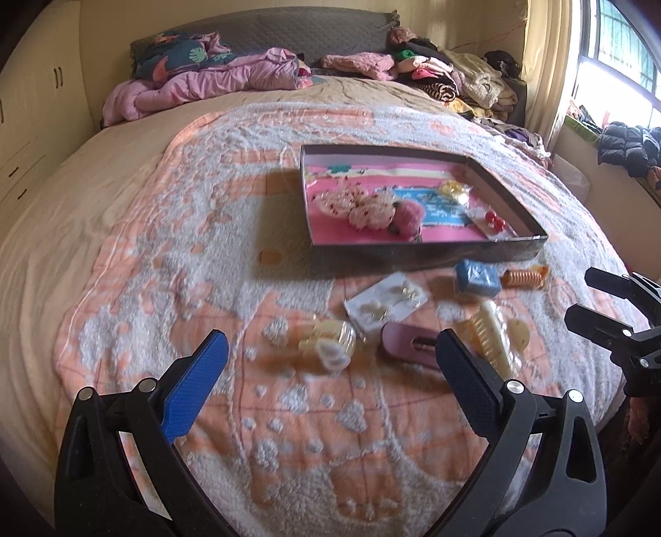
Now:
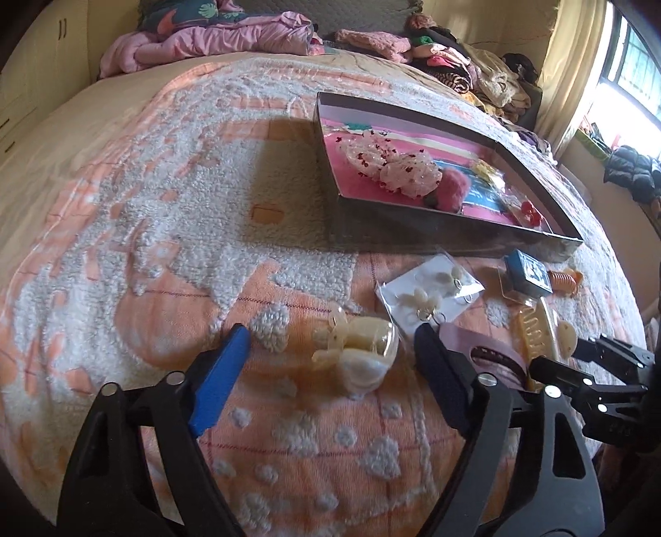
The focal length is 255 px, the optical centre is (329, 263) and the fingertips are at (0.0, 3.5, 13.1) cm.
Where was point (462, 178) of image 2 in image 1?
[417, 208]
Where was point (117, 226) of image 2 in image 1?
[161, 274]
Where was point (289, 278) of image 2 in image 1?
[287, 301]
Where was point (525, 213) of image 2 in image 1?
[488, 222]
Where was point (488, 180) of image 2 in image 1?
[453, 198]
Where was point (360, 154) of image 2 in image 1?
[332, 204]
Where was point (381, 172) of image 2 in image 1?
[350, 216]
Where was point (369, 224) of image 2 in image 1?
[340, 258]
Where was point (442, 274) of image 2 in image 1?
[396, 287]
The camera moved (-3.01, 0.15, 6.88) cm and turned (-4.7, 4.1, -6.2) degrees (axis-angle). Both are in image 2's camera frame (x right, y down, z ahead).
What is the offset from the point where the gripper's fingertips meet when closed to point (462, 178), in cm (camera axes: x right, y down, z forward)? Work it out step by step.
In image 1: (417, 208)
Lens distortion: too large to triangulate
Depth ≈ 18.3 cm
Right of the camera ≈ 11.1 cm
Down from the camera ≈ -7.0 cm
Offset = (right, down, depth) − fingertips = (11.1, -7.0, 18.3) − (0.0, 3.5, 13.1) = (11.1, -10.5, 5.2) cm
Between the fingers? no
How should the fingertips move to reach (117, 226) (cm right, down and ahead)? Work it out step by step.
In image 1: (161, 274)
Lens distortion: too large to triangulate
Depth ≈ 13.8 cm
Right of the camera ≈ -15.6 cm
Down from the camera ≈ -2.7 cm
Offset = (right, down, depth) − fingertips = (-15.6, -2.7, 13.8) − (0.0, 3.5, 13.1) = (-15.6, -6.2, 0.7) cm
Between the fingers? no
